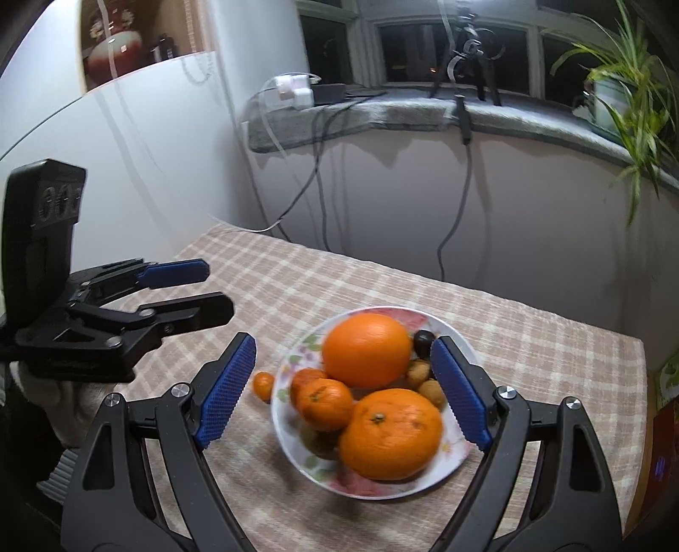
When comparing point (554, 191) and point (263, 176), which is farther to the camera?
point (263, 176)

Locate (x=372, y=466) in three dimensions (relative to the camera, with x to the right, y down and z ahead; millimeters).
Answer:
(19, 121, 125)

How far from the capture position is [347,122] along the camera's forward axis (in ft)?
1.26

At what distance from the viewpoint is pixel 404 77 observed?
907 mm

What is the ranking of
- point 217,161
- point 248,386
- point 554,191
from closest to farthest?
point 248,386 → point 554,191 → point 217,161

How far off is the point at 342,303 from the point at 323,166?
0.961ft

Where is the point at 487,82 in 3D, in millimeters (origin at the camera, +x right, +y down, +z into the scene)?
(231, -293, 286)

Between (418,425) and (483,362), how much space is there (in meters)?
0.13

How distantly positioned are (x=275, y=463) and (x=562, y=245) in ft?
1.58

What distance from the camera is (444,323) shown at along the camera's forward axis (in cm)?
22.7

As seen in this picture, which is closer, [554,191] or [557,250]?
[554,191]

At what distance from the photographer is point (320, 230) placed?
601 millimetres

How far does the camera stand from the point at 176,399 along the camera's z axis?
6.4cm

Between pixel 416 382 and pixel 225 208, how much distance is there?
0.55 meters

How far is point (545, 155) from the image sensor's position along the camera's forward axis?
0.25 m

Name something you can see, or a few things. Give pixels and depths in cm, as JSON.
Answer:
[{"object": "kiwi", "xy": [316, 440], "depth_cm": 15.4}, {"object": "flowered white plate", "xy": [461, 457], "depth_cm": 13.6}]

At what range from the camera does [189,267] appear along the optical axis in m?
0.18

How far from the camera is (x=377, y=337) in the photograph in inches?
7.54
